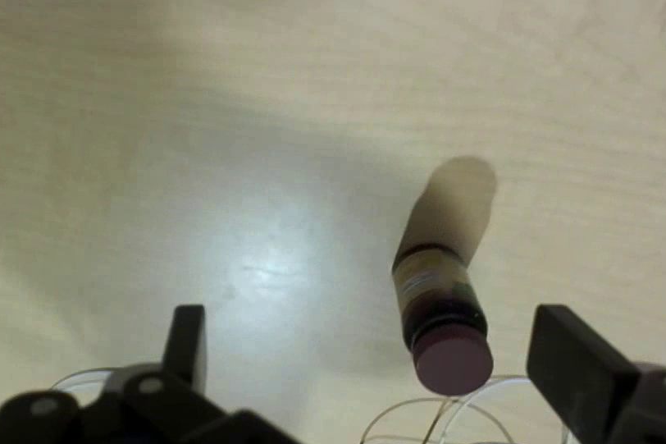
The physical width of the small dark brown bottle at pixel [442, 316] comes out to 0.044 m.
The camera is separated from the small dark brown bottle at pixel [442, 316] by 0.331 m.
